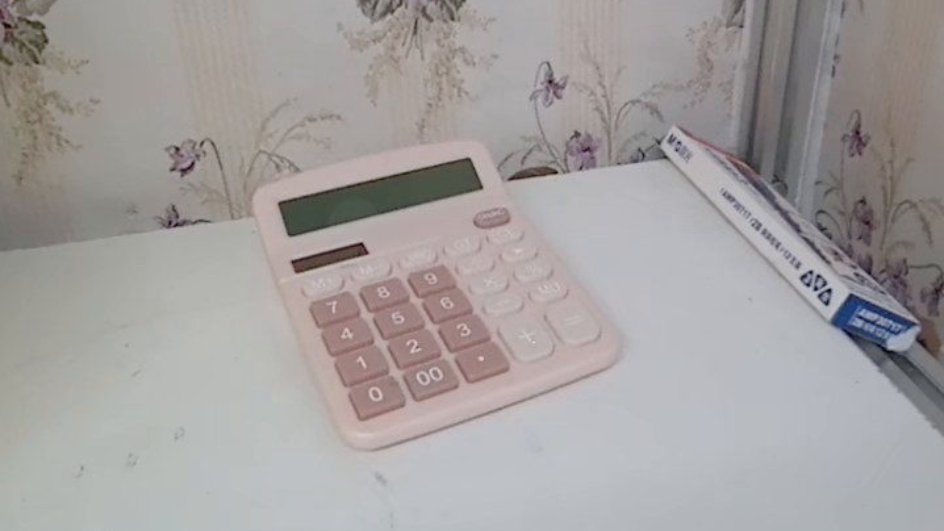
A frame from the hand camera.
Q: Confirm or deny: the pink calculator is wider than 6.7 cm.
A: yes
